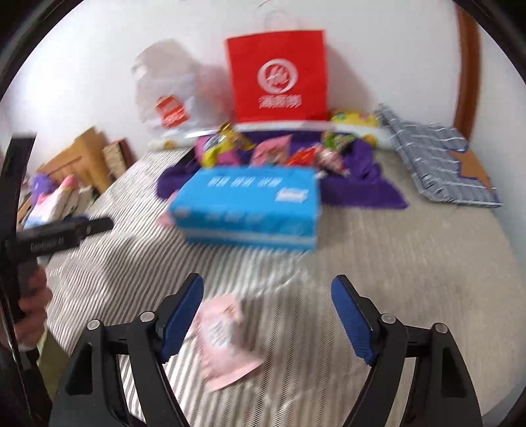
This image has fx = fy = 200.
Q: Determine the physical width of the light blue package. Reply in plain English.
A: A gripper closing on the light blue package needs an opening of about 8.8 cm.
Q: The red paper bag is how far from the camera? Reply in plain English.
A: The estimated depth of the red paper bag from the camera is 35.4 cm.
Q: Quick one: the light blue package or the purple towel seen at [364, 189], which is farther out from the camera? Reply in plain English.
A: In this photo, of the purple towel seen at [364, 189] and the light blue package, the more distant one is the purple towel.
Q: What is the direct line distance between the light blue package seen at [230, 205] and the purple towel seen at [364, 189]? Reply in plain English.
A: The purple towel seen at [364, 189] lies at a distance from the light blue package seen at [230, 205] of about 16.8 cm.
